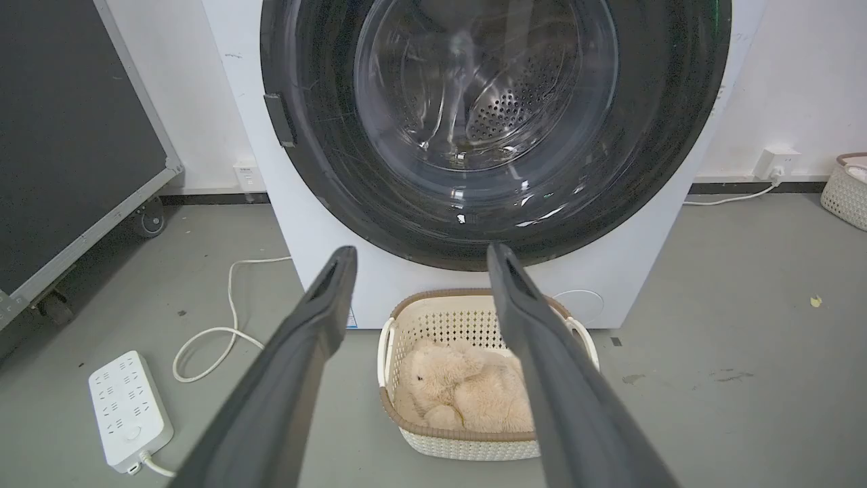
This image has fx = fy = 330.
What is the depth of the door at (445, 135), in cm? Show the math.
True span ~ 48.6 cm
Edges: (278, 135), (702, 135)
Apparent span = 702 - 278 = 424 px
Depth = focal length * true span / apparent span = 330 * 48.6 / 424 = 37.8 cm
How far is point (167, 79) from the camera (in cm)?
93.4
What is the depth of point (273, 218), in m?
1.095
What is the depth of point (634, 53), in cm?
33.3
